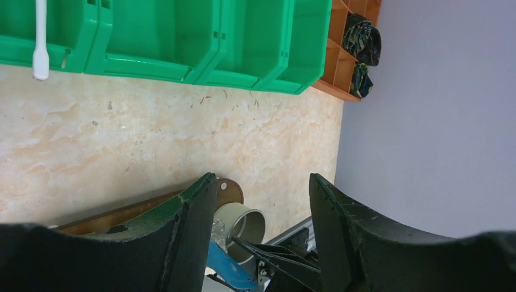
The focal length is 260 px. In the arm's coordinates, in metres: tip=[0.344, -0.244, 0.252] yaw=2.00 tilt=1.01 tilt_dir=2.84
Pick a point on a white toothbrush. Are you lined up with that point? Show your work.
White toothbrush: pixel (40, 56)
Spot straight below the gripper: (115, 135)
Gap right in the picture: about -0.067 m
Gap up in the picture: about 0.077 m
Picture right, in the arm's axes = (cos(yaw), sin(yaw)) = (cos(2.00), sin(2.00)) = (-0.416, 0.909)
Picture up, in the arm's axes = (-sin(yaw), cos(yaw)) = (-0.909, -0.416)
Move = gap right * picture right + gap up * picture up = -0.067 * (-0.416, 0.909) + 0.077 * (-0.909, -0.416) = (-0.042, -0.093) m
Target = tip + move = (0.344, -0.244) + (-0.042, -0.093) = (0.302, -0.337) m
Length of the move = sqrt((-0.042)^2 + (-0.093)^2) = 0.102 m
Lined up (within 0.02 m)? 0.102 >= 0.02, so no
